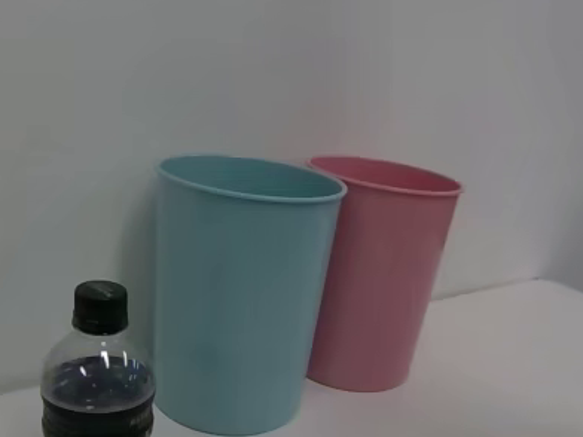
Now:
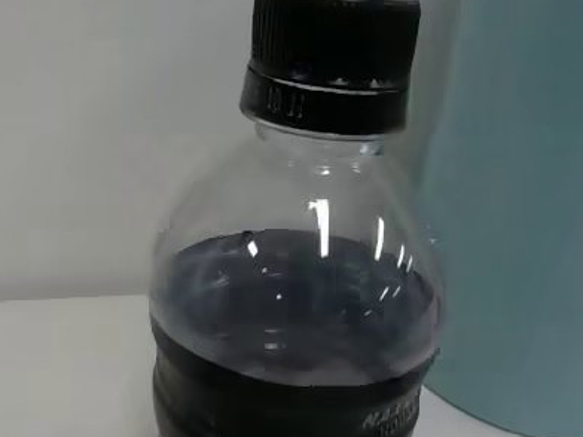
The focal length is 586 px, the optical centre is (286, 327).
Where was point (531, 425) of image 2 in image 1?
[229, 428]
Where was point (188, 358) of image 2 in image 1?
[64, 412]
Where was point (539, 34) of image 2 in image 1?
[188, 251]
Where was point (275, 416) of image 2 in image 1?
[99, 425]
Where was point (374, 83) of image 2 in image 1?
[115, 317]
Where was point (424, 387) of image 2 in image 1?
[174, 421]
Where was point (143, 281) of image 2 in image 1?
out of view
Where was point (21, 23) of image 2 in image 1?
out of view
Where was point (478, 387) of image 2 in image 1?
[199, 414]
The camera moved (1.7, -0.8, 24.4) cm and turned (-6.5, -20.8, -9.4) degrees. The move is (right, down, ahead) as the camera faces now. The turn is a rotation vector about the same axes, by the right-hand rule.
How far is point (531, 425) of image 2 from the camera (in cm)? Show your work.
Same point in image 1: (229, 428)
Lens distortion: small
With the camera's turn undone = (229, 428) rotated by (6.5, 20.8, 9.4) degrees = (434, 369)
Shift in x = 434 - 531 = -97 px
Pixels from centre = 434 - 286 = 148 px
Depth = (focal length × move right - pixels from centre × move ahead) / shift = (586 × 1.7 - 148 × 24.4) / (-97) = (996.2 - 3611.2) / (-97) = -2615 / (-97) = 27.0 cm
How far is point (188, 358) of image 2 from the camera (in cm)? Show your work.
Same point in image 1: (64, 412)
Lens distortion: small
With the camera's turn undone = (64, 412) rotated by (6.5, 20.8, 9.4) degrees = (282, 323)
Shift in x = 282 - 188 = 94 px
Pixels from centre = 282 - 286 = -4 px
Depth = (focal length × move right - pixels from centre × move ahead) / shift = (586 × 1.7 - (-4) × 24.4) / 94 = (996.2 - (-97.6)) / 94 = 1093.8 / 94 = 11.6 cm
